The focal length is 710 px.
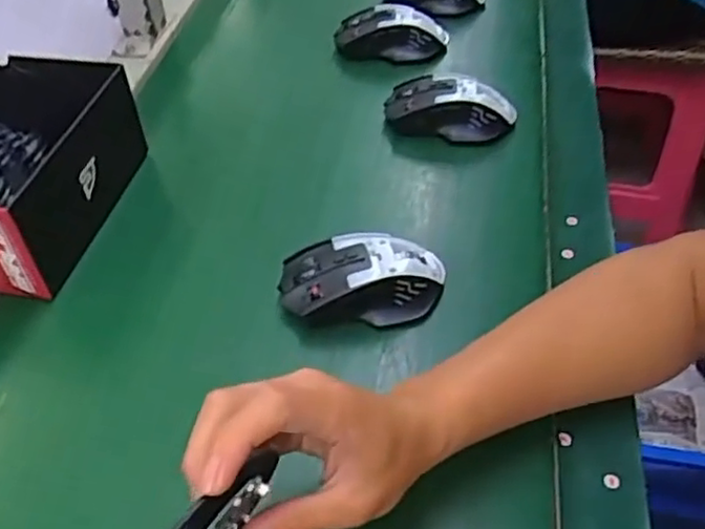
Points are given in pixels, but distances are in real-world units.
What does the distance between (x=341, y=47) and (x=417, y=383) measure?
0.462 m

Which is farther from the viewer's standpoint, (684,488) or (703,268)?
(684,488)

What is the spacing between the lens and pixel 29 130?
0.624 meters

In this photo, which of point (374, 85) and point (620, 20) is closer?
point (374, 85)

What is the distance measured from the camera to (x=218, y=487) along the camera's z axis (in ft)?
0.914

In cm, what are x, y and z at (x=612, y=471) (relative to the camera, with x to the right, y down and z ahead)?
(15.2, 12.2, 42.2)

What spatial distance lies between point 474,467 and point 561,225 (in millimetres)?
228

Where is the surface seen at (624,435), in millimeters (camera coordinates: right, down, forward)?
(164, 103, 433)

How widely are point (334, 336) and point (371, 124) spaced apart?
1.036ft

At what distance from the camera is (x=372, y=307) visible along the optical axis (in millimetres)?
487

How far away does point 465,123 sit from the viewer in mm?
628

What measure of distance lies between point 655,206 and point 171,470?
1213 millimetres

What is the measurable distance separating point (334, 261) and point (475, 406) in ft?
0.485

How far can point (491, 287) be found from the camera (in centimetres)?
59.4

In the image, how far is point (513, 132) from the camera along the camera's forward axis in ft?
2.091

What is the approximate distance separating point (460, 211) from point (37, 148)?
0.372m

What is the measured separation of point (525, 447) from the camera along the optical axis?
0.431 m

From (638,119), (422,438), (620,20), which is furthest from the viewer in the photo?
(638,119)

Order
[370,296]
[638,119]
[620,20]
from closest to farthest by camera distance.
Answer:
1. [370,296]
2. [620,20]
3. [638,119]

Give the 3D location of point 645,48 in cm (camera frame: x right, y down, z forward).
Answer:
(50.3, -37.0, 123.5)

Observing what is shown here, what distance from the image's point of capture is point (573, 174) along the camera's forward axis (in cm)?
59.8

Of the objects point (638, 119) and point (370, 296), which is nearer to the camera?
point (370, 296)

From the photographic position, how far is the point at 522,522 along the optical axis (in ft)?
1.343
